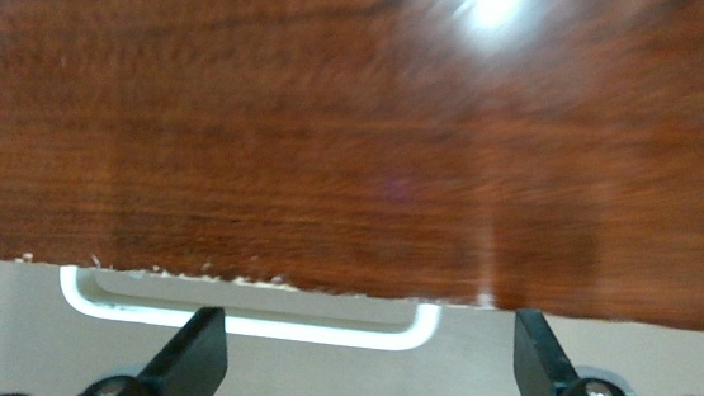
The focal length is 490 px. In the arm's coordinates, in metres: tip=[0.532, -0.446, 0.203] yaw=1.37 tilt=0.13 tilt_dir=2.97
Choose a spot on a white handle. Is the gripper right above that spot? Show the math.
White handle: pixel (401, 334)
Where the gripper would land: (370, 334)
Gap right in the picture ≈ 0.009 m
Gap up in the picture ≈ -0.020 m
Picture right, in the arm's axes = (cos(yaw), sin(yaw)) = (cos(1.37), sin(1.37)) = (0.199, 0.980)
Picture up, in the arm's axes = (-sin(yaw), cos(yaw)) = (-0.980, 0.199)
Move = gap right × picture right + gap up × picture up = 0.009 × (0.199, 0.980) + (-0.020) × (-0.980, 0.199) = (0.021, 0.005) m
New position = tip + move = (0.532, -0.446) + (0.021, 0.005) = (0.553, -0.441) m
Distance to move = √(0.021² + 0.005²) = 0.022 m
Lined up (within 0.02 m)? 0.022 ≥ 0.02, so no
